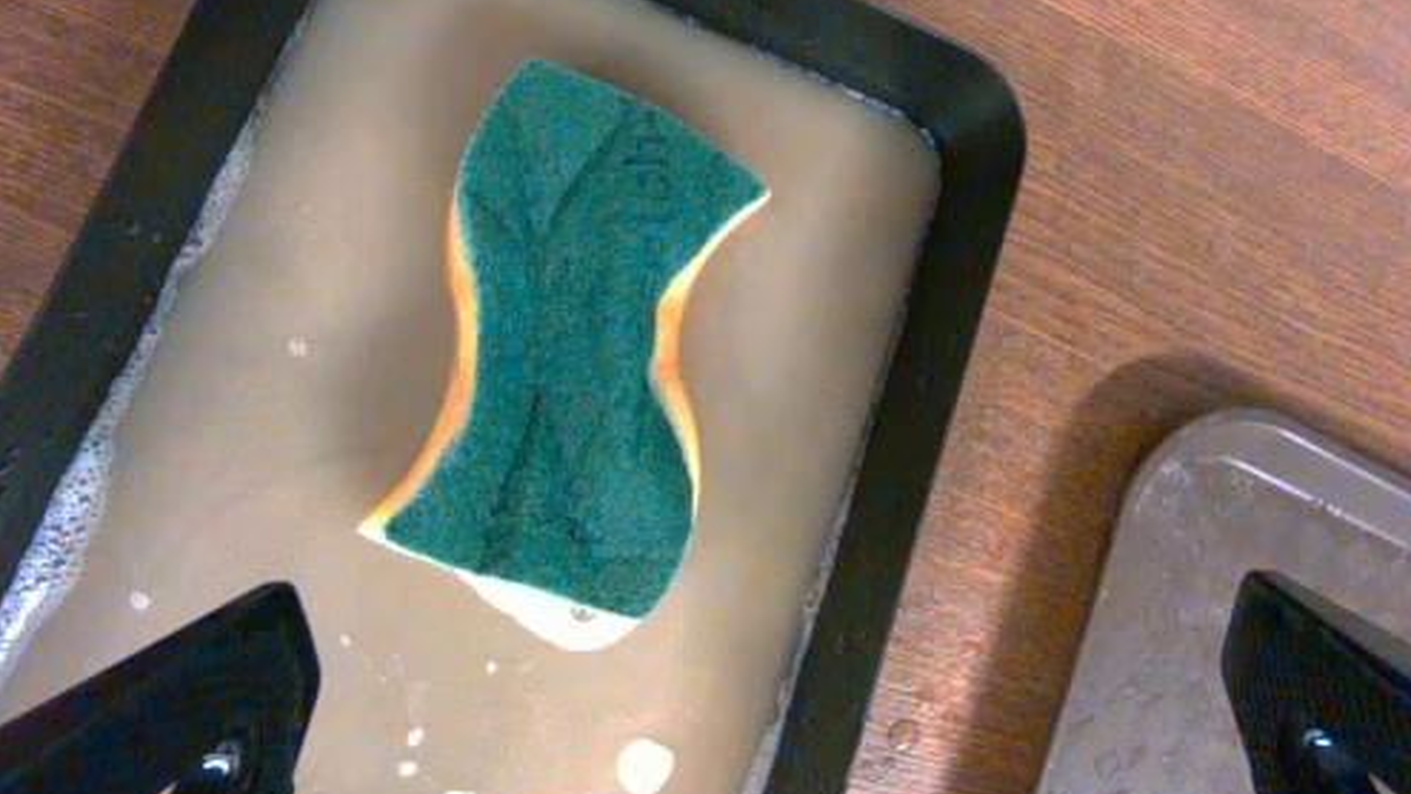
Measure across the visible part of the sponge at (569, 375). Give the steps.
Real size ≈ 12.8 cm
Edge pixels: (506, 610), (643, 100)
Apparent size = √((643 − 506)² + (610 − 100)²) = 528 px
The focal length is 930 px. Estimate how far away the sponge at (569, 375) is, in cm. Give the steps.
Depth = focal length × real size / apparent size = 930 × 12.8 / 528 = 22.5 cm
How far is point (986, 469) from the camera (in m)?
0.27
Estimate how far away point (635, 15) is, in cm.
25.7
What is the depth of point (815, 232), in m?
0.26
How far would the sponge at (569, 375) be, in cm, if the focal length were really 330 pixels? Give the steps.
Depth = focal length × real size / apparent size = 330 × 12.8 / 528 = 8.0 cm
